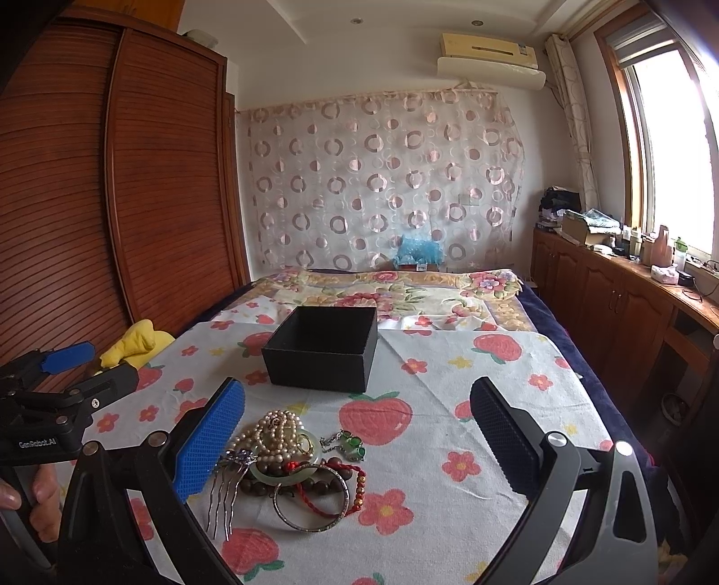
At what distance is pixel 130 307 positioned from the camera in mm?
733

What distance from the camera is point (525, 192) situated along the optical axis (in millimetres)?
1791

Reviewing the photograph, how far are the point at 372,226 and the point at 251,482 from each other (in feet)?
6.911

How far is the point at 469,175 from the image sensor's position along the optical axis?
1.837 m

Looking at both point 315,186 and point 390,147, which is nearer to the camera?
point 390,147

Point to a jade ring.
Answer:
(288, 468)

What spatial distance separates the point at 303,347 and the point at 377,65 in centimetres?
232.5

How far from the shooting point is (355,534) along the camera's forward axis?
159mm

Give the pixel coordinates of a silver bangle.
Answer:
(312, 500)

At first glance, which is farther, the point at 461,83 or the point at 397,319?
the point at 461,83

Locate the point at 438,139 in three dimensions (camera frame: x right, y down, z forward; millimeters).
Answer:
(612, -1249, 1780)

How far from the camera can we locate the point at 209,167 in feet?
3.642

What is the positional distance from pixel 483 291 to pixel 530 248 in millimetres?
1115

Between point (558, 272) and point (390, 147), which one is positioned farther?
point (390, 147)

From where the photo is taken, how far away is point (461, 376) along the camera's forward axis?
12.97 inches

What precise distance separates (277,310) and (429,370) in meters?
0.940

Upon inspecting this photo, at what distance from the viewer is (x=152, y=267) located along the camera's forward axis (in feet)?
2.766

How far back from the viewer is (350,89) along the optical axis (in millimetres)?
1735

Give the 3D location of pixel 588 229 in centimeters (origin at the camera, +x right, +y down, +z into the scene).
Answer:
(132.8, -42.6, 114.7)
